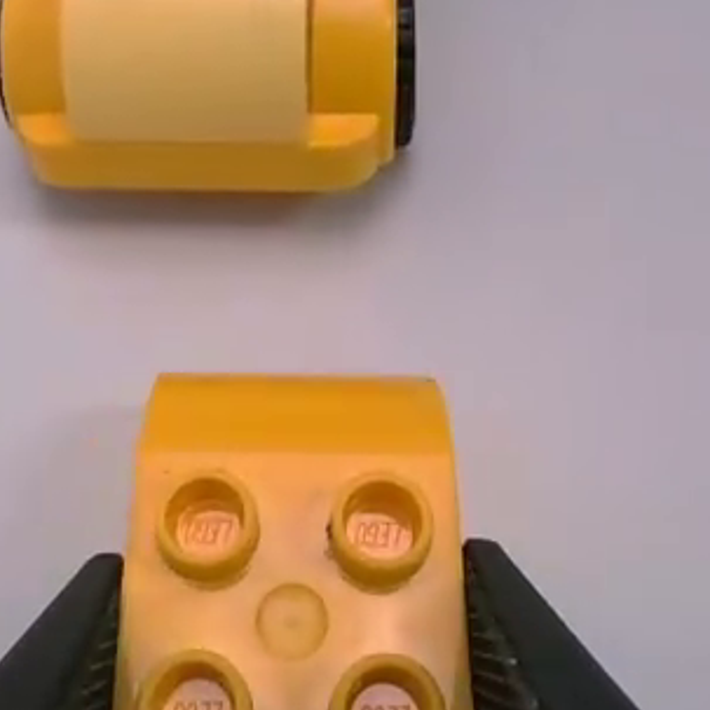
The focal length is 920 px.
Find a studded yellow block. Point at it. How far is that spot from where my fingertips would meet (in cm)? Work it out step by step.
Where the fingertips would meet: at (292, 601), depth ≈ 9.5 cm
Studded yellow block: at (291, 659), depth ≈ 7.8 cm
Ahead = object depth - fingertip depth = 7.8 - 9.5 = -1.7 cm
Right of the fingertips ≈ 0.0 cm
Down from the fingertips ≈ -0.1 cm
Total distance = sqrt(ahead^2 + right^2 + down^2) = sqrt((-1.7)^2 + 0.0^2 + (-0.1)^2) = 1.7 cm
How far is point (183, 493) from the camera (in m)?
0.084
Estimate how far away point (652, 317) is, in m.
0.129
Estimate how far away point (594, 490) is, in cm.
11.4
